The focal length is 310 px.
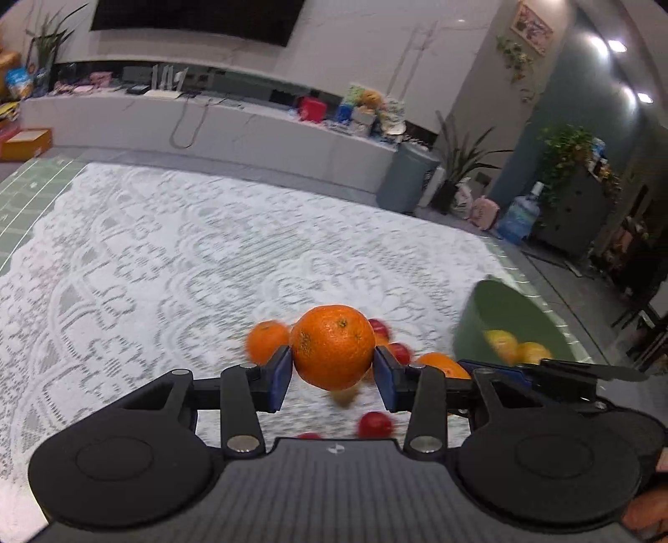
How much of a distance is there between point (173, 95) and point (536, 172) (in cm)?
288.8

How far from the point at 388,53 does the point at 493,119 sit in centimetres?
99.1

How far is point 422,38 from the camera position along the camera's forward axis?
58.77 inches

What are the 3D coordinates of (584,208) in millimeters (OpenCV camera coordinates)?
(2542, -722, 2369)

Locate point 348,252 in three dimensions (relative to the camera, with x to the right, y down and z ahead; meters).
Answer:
(0.020, -0.040, 0.470)

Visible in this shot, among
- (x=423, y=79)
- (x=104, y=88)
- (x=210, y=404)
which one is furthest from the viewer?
(x=423, y=79)

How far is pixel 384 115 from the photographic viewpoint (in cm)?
177.6

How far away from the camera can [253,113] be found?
1.437 meters

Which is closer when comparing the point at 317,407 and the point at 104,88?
the point at 317,407

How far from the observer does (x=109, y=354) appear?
0.702 feet

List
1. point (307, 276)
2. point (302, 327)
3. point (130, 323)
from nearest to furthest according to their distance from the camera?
1. point (302, 327)
2. point (130, 323)
3. point (307, 276)

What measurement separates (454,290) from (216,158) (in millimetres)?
1515

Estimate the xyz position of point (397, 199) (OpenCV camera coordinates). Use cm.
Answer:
(36.2, -46.2, 175.0)

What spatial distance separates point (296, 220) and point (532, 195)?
251.4 centimetres

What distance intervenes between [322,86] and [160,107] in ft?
3.122

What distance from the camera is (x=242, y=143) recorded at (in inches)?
60.10

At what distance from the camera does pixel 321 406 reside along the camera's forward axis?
0.261 meters

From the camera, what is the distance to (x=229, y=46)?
4.345 ft

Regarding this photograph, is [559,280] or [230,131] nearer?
[230,131]

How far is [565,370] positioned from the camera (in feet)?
0.529

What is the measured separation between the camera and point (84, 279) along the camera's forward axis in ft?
0.835

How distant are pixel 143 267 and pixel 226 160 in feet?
4.819

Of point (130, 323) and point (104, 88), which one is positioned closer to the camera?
point (130, 323)
